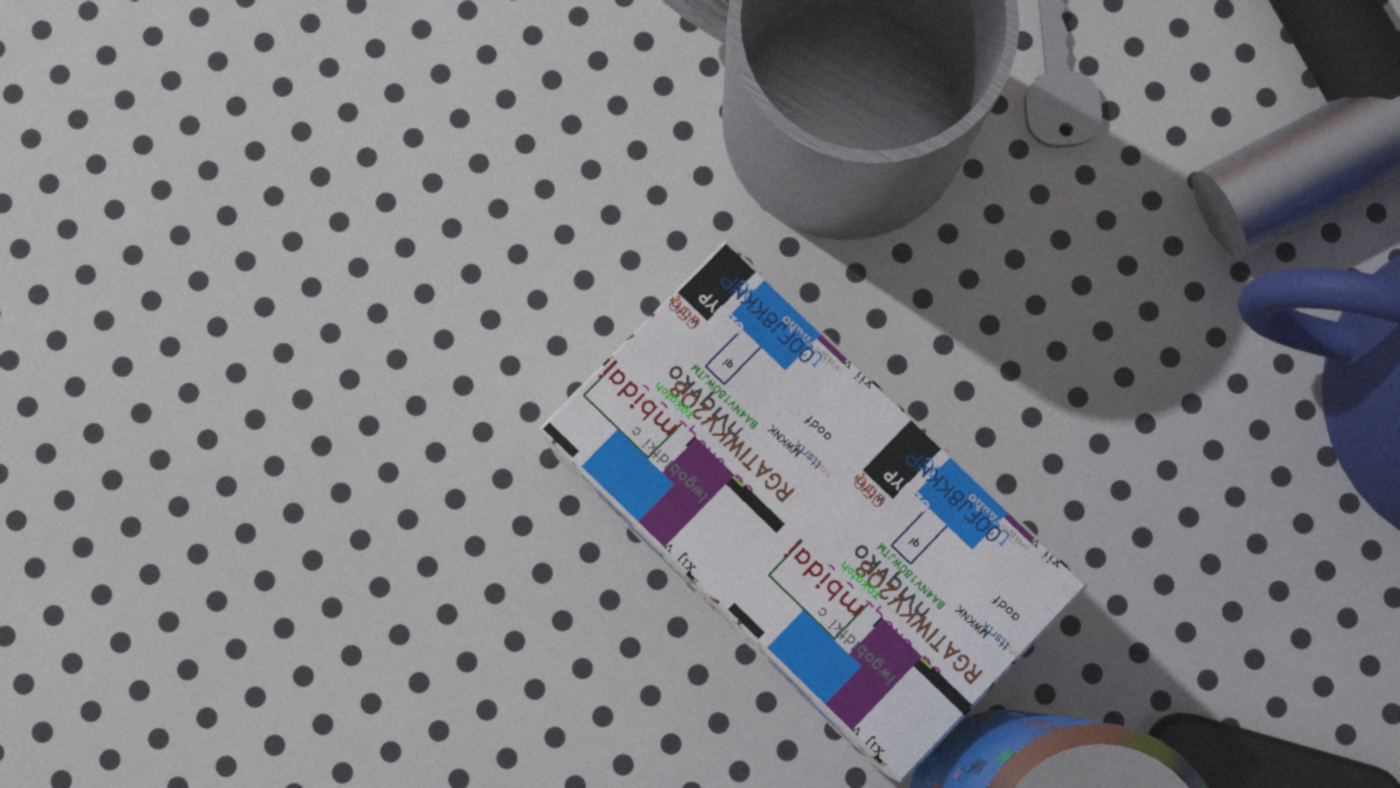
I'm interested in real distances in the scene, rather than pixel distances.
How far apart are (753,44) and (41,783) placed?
0.276 metres

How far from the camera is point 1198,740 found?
551 millimetres

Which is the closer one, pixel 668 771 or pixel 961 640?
pixel 961 640

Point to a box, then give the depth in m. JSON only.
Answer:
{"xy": [811, 512], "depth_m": 0.489}

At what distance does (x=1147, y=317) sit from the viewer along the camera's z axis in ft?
1.882

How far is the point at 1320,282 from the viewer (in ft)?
1.623

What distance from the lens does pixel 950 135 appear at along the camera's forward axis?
19.20 inches

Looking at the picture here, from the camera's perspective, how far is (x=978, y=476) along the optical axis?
0.568 meters

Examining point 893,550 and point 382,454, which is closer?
point 893,550

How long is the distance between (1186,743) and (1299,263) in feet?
0.446

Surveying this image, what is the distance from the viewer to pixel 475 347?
1.876 ft

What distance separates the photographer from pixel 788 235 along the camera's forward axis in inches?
22.68

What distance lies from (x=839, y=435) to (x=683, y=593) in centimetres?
9.2

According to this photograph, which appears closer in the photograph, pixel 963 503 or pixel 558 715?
pixel 963 503

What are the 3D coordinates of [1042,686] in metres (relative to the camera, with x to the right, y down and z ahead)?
(0.092, 0.079, 0.561)

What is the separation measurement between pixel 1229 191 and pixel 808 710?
17.8 cm

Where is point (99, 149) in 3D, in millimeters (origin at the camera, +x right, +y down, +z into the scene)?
(-167, -68, 578)

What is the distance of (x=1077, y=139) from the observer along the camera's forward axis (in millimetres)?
576
